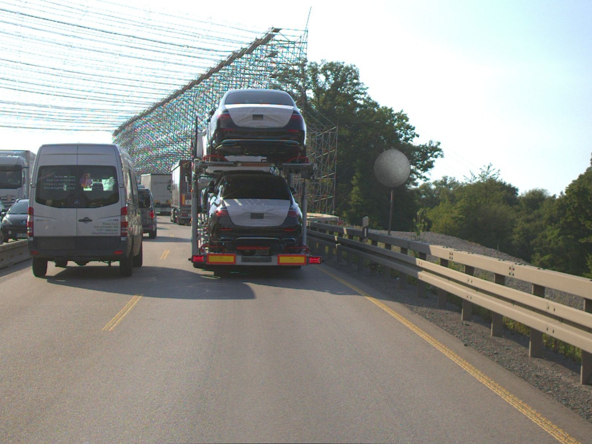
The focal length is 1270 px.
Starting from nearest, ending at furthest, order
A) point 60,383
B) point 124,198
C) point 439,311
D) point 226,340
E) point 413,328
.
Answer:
point 60,383 < point 226,340 < point 413,328 < point 439,311 < point 124,198

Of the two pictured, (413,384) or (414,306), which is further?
(414,306)

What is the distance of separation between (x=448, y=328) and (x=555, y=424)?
6649 mm

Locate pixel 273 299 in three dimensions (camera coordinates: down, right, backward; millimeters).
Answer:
(1185, -343, -19595)

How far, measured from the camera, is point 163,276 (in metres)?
24.8

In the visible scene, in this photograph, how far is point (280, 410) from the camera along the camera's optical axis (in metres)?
9.32

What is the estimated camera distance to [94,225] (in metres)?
23.7

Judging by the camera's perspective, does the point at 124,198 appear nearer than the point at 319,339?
No

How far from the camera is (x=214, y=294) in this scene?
20231 millimetres

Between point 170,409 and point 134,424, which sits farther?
point 170,409

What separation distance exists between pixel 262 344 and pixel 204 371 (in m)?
2.24

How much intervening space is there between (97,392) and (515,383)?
3626mm

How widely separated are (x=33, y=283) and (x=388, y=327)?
913 centimetres

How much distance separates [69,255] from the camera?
23.7 metres

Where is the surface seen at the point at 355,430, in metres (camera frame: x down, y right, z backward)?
(1.41, 0.40, -8.61)

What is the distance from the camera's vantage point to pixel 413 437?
8.38 m

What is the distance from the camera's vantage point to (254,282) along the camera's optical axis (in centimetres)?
2324

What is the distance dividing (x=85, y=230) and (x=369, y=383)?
13.6 metres

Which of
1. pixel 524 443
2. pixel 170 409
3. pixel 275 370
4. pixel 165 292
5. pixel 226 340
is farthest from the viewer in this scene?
pixel 165 292

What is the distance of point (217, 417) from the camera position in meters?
9.06

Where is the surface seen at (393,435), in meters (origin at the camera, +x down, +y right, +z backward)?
(1.41, 0.65, -8.45)

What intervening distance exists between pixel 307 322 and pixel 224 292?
490 cm

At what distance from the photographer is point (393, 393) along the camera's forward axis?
1035cm
